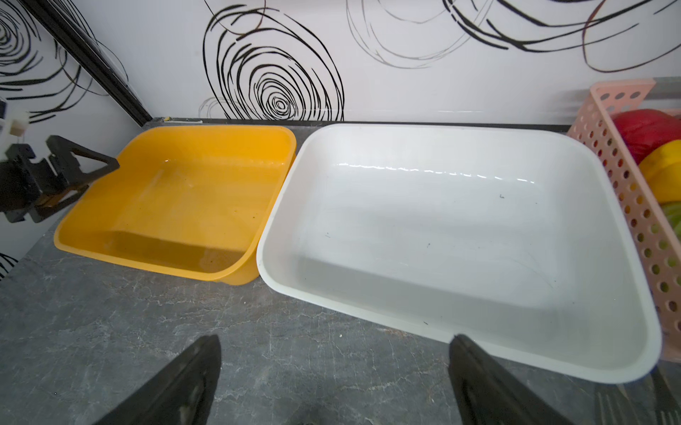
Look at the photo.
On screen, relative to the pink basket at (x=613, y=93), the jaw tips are lower.
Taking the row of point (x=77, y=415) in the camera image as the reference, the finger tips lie above it.
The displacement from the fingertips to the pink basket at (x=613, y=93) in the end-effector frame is 0.34 metres to the right, 0.08 metres up and 0.26 metres forward.
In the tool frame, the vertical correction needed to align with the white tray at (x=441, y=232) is 0.08 metres down.
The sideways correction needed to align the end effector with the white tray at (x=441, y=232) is 0.14 metres to the right.
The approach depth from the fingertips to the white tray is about 0.21 metres.
